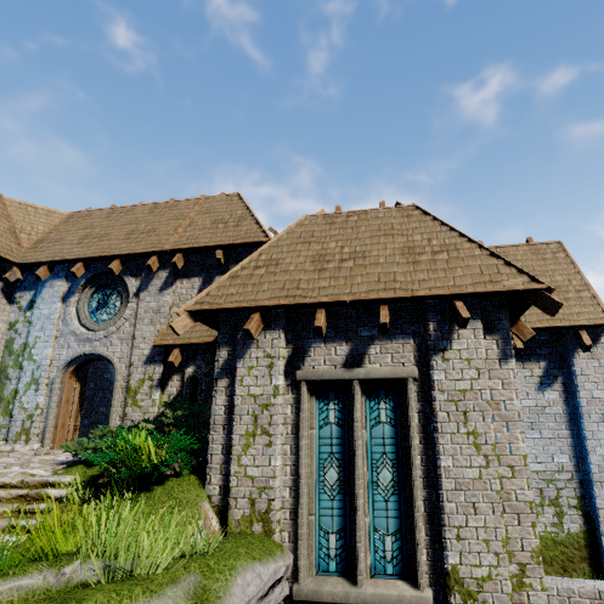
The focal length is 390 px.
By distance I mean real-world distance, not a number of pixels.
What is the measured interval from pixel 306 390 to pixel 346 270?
2.65 metres

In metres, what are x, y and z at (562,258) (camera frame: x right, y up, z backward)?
(7.73, 1.29, -10.99)

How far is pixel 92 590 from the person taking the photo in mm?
3896

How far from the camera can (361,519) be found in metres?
6.59

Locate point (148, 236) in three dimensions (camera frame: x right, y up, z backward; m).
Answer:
(-5.08, 2.17, -13.69)

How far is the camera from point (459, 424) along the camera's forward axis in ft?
21.4

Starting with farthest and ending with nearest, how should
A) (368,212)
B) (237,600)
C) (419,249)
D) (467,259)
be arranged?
(368,212)
(419,249)
(467,259)
(237,600)

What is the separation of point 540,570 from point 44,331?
14.5 meters

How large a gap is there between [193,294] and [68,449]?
17.1ft

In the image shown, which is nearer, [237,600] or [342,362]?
[237,600]

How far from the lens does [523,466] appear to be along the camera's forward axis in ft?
20.5

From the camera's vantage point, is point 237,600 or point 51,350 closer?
point 237,600

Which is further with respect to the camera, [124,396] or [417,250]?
[124,396]

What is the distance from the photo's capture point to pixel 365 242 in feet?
29.6

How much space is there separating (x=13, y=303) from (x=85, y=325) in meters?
3.07

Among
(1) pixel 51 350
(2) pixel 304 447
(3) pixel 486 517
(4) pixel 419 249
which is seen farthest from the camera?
(1) pixel 51 350

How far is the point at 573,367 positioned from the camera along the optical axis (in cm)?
896

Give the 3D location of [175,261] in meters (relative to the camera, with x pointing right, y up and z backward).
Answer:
(-3.74, 1.17, -12.12)

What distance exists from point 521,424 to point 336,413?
3.37 m

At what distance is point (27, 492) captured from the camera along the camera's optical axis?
7.76 m

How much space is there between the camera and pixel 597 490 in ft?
26.4

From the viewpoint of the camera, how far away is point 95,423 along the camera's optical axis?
58.5 feet

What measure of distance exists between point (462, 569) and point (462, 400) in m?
2.69
